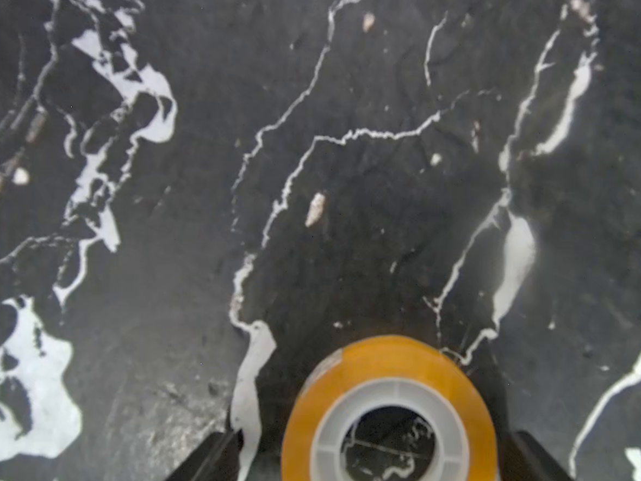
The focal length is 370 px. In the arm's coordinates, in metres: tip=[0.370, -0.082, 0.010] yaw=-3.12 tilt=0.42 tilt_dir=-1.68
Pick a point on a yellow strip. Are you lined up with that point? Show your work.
Yellow strip: pixel (378, 357)
Going straight down, the gripper lands at: (372, 445)
Offset right in the picture ≈ 0.001 m
Offset up in the picture ≈ 0.025 m
Picture right, in the arm's axes = (cos(yaw), sin(yaw)) = (cos(-3.12), sin(-3.12)) = (-1.000, -0.022)
Picture up, in the arm's axes = (-sin(yaw), cos(yaw)) = (0.022, -1.000)
Move = offset right × picture right + offset up × picture up = 0.001 × (-1.000, -0.022) + 0.025 × (0.022, -1.000) = (0.000, -0.025) m
New position = tip + move = (0.370, -0.082) + (0.000, -0.025) = (0.370, -0.107) m
Distance to move = √(0.000² + (-0.025)²) = 0.025 m
Lined up (within 0.02 m)? 0.025 ≥ 0.02, so no
